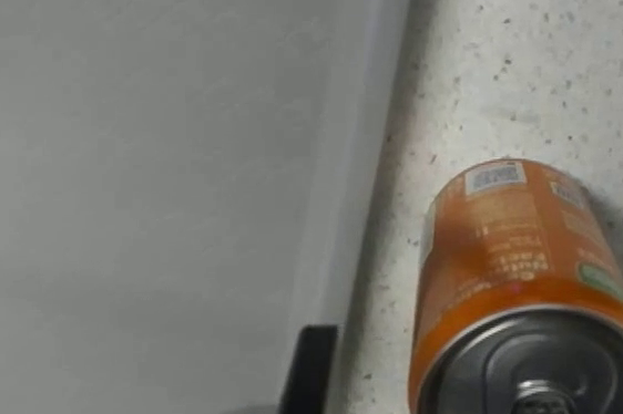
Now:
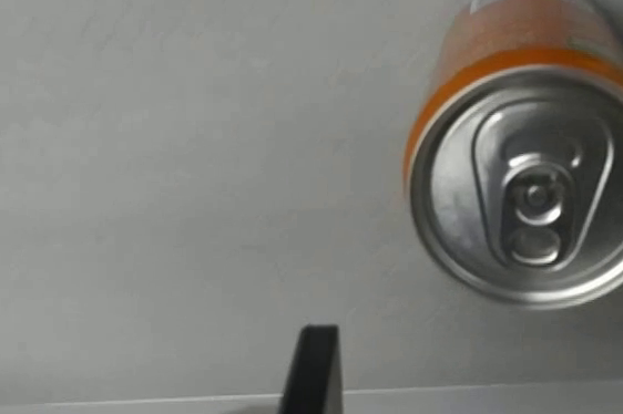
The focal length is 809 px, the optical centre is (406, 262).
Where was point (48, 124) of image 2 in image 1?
out of view
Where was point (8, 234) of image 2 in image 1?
out of view
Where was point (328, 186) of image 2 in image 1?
out of view
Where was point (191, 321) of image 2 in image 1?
out of view
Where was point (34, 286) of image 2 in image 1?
out of view
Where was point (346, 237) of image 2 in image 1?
out of view
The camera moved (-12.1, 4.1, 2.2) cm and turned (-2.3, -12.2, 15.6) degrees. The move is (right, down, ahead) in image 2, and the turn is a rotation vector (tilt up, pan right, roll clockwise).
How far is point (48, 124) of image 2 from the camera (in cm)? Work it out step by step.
Same point in image 1: out of view, so can't triangulate
Depth by eye ≈ 28.4 cm
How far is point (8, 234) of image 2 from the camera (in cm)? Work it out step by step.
Same point in image 1: out of view, so can't triangulate
Depth by eye ≈ 30.7 cm
